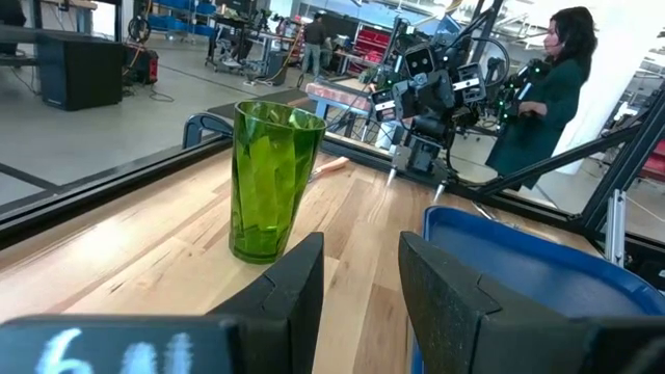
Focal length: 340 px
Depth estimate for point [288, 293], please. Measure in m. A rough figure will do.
0.07 meters

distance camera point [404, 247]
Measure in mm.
99 millimeters

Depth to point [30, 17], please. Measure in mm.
2884 millimeters

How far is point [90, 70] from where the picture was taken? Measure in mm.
3006 millimeters

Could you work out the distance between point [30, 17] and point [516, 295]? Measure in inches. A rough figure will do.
164 inches

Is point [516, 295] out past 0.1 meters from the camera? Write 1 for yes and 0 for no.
0

